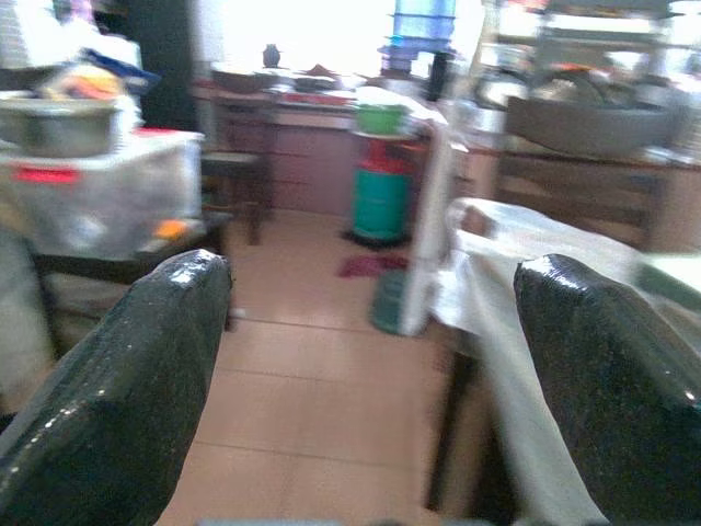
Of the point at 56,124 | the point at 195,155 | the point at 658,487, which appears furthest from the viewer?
the point at 195,155

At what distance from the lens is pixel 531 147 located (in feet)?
3.345

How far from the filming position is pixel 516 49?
101.9cm

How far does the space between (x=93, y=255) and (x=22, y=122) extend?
11.95 inches

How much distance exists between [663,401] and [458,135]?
3.973 ft

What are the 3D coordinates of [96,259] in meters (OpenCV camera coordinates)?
(-0.577, 0.006, 1.017)

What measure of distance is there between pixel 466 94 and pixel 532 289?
1140 mm

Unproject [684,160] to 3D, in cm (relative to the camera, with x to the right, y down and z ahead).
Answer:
(71.3, -20.4, 95.0)

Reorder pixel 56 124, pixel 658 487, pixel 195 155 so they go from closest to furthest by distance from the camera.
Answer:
1. pixel 658 487
2. pixel 56 124
3. pixel 195 155

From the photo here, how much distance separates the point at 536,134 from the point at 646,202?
0.903ft

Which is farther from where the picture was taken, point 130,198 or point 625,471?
point 130,198

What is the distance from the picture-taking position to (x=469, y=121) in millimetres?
1142

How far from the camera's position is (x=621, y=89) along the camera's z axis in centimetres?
104.1

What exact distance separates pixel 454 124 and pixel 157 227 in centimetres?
81.9

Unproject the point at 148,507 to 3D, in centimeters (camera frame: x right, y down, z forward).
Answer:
(-3.0, 3.7, 6.5)

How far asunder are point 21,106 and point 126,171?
216mm

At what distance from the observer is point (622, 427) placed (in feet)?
0.212

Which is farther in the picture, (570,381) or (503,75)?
(503,75)

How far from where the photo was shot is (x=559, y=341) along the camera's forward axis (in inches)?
3.23

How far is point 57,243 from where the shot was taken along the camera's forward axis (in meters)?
1.018

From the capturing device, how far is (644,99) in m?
1.048

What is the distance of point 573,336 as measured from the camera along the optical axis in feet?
0.254
